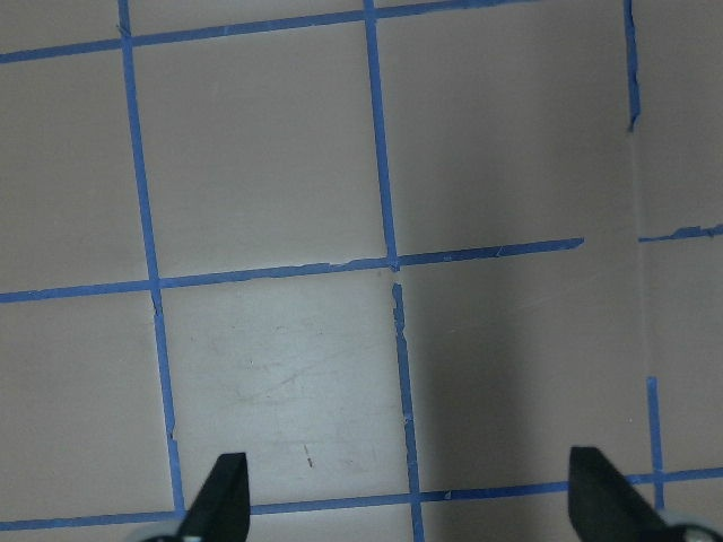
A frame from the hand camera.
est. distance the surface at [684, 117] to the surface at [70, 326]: 0.64 metres
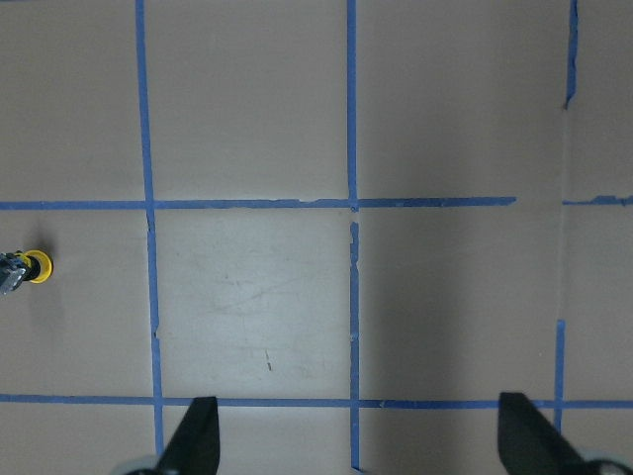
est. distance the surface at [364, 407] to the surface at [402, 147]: 0.31 metres
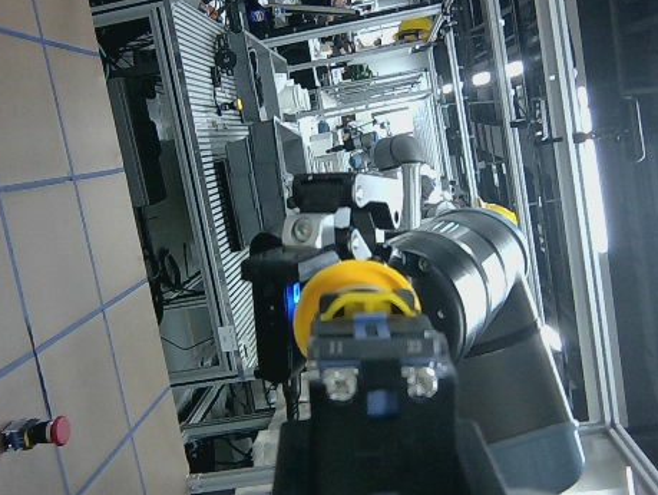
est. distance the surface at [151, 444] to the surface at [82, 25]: 0.84 metres
